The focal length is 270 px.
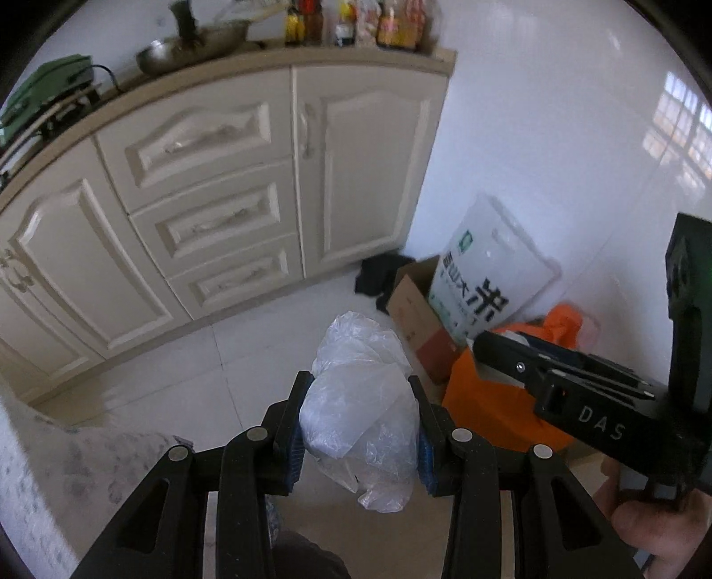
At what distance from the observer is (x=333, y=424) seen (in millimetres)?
90

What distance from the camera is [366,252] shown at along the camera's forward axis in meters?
1.091

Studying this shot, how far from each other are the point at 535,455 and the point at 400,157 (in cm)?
87.4

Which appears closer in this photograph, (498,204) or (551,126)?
(551,126)

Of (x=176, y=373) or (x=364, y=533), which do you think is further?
(x=176, y=373)

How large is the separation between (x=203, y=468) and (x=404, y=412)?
2.72 inches

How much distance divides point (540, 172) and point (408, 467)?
26.17 inches

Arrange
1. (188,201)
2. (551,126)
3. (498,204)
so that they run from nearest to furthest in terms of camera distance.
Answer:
(551,126), (188,201), (498,204)

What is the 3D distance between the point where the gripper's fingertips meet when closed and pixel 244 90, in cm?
60.3

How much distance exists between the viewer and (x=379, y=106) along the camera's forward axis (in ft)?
1.897

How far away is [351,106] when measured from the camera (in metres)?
0.550

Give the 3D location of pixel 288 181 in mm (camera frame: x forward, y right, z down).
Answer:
(662, -185, -345)

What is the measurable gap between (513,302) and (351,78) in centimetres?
66.1

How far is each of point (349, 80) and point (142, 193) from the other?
53.4 cm

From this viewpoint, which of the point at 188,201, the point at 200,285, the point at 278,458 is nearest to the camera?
the point at 278,458

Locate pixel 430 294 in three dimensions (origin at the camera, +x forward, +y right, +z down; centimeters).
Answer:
(83.1, 21.1, -6.0)

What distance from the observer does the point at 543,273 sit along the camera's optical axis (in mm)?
549

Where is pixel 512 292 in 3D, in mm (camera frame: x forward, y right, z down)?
(613, 368, -54)

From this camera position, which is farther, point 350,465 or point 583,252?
point 583,252

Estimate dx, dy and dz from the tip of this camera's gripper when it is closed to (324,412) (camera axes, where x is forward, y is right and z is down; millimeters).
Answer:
(-38, -12, -2)

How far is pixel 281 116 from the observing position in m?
0.499

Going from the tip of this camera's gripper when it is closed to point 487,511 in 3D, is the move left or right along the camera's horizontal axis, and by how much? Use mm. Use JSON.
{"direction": "right", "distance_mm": 30}

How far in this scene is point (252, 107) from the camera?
444mm

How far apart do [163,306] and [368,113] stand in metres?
0.823

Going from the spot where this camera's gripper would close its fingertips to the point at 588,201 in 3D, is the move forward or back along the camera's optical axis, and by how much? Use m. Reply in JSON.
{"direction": "forward", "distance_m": 0.273}

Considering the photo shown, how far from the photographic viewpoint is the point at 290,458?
7.7cm

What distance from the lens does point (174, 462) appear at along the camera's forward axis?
61 millimetres
